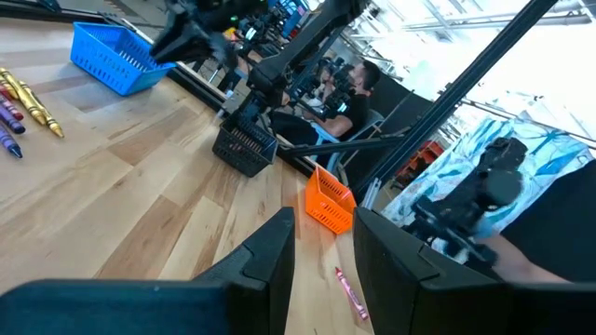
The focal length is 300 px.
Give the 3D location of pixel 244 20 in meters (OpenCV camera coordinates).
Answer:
(-0.094, -0.251, 0.502)

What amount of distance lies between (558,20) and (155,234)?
12.457ft

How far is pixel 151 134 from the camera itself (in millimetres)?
451

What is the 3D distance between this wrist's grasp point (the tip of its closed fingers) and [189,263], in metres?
0.251

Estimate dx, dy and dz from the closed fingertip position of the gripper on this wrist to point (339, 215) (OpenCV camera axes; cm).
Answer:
(6.9, 7.3, 50.0)

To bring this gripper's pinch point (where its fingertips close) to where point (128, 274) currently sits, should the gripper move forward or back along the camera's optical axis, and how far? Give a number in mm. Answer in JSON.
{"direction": "forward", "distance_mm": 149}

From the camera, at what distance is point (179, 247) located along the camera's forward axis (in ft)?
1.051

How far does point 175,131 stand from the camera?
20.10 inches

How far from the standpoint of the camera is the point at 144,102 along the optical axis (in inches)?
20.29

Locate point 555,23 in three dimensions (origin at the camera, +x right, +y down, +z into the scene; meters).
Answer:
(2.390, -1.369, 2.796)

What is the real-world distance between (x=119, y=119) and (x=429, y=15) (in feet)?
14.338

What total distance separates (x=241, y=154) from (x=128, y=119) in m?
0.183

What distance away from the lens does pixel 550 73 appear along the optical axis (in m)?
2.806

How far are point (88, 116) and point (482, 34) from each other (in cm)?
432.2

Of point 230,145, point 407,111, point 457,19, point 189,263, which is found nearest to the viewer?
point 189,263

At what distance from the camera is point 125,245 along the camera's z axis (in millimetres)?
278

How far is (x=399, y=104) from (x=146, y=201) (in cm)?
176.8

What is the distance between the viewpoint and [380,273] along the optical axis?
78 mm

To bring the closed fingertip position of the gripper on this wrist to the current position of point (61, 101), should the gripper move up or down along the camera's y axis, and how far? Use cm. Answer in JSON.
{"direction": "up", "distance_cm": 10.4}

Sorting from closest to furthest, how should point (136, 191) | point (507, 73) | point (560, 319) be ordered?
point (560, 319)
point (136, 191)
point (507, 73)

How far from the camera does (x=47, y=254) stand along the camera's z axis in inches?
8.93

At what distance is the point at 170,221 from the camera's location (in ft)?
1.115

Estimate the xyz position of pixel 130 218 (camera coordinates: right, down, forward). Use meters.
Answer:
(-0.173, 0.050, 0.306)

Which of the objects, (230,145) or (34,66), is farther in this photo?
(230,145)

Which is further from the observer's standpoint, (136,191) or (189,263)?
(136,191)

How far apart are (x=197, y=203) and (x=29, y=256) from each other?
193mm
